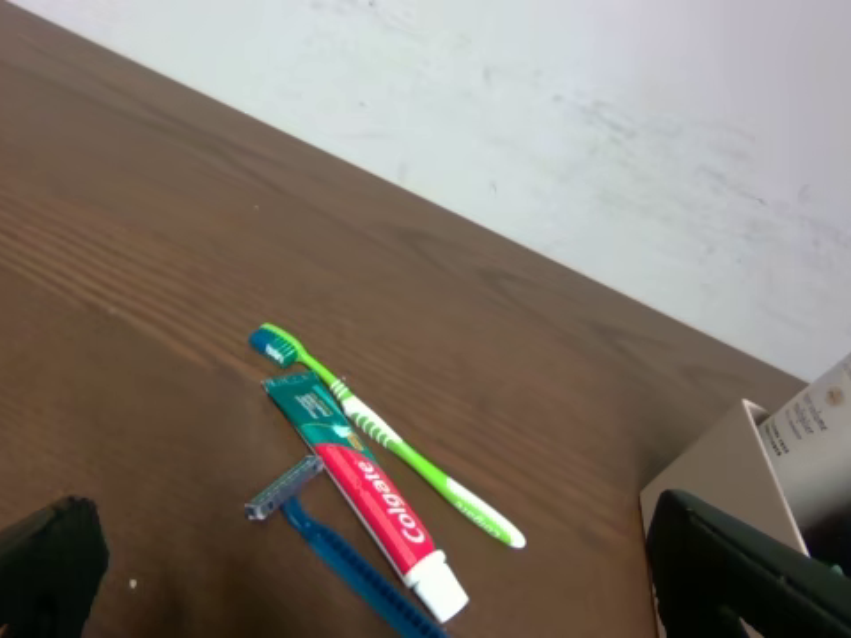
Suppose someone pokes the Pantene bottle @ column 844, row 433 so it slides right in the picture; does it go away from the centre or toward the centre of the frame?

away from the centre

Suppose a light puff of air blows the Pantene bottle @ column 844, row 433 slightly toward the camera's left. Do the Pantene bottle @ column 844, row 433 and the toothpaste tube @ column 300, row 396 end up closer together or further apart?

closer together

